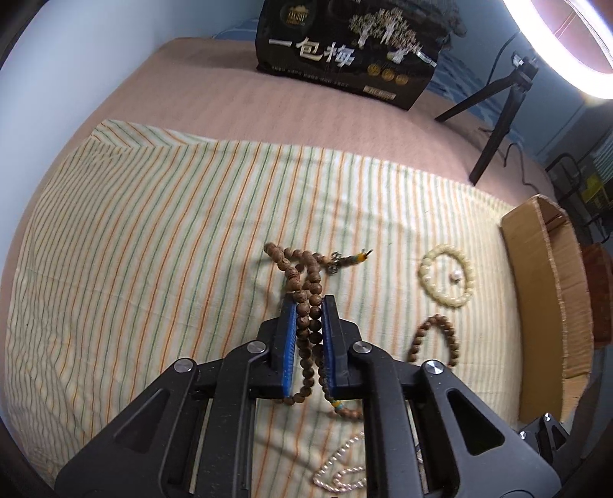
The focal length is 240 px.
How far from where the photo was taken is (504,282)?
183 mm

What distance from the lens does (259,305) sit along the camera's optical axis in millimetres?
140

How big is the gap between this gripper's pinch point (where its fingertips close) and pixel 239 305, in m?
0.042

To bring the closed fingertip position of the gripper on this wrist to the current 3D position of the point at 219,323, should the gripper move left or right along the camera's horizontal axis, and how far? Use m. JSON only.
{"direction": "left", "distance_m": 0.053}

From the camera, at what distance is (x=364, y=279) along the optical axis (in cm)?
16.0

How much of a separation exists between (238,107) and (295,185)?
125mm

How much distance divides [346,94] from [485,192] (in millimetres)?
223

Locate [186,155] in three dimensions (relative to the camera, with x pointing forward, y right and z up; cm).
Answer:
(17.5, -10.4, 7.5)

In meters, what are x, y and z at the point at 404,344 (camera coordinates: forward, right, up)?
(0.144, 0.068, -0.071)

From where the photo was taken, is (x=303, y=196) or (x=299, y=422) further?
(x=303, y=196)

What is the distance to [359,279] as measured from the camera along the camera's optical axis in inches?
6.27

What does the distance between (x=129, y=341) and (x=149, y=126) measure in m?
0.200

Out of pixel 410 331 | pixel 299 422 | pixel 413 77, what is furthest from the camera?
pixel 413 77

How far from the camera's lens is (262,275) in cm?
14.8

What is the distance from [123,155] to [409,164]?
290 millimetres

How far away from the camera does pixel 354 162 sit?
204 mm

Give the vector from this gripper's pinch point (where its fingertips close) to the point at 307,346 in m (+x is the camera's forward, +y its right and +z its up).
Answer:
(-0.022, 0.000, -0.017)

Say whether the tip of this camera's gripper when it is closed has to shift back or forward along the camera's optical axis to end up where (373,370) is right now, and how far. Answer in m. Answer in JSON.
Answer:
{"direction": "back", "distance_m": 0.066}

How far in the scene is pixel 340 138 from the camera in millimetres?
221

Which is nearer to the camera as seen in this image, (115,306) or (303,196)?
(115,306)

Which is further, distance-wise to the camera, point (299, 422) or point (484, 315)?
point (484, 315)

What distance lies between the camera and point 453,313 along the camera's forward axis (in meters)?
0.160

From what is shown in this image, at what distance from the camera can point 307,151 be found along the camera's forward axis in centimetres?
19.7

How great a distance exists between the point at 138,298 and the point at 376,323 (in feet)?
0.528

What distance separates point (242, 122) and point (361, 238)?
0.159m

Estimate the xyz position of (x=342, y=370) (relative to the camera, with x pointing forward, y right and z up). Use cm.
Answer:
(6.8, 1.1, -4.2)

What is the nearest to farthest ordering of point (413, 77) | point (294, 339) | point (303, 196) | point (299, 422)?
point (294, 339)
point (299, 422)
point (303, 196)
point (413, 77)
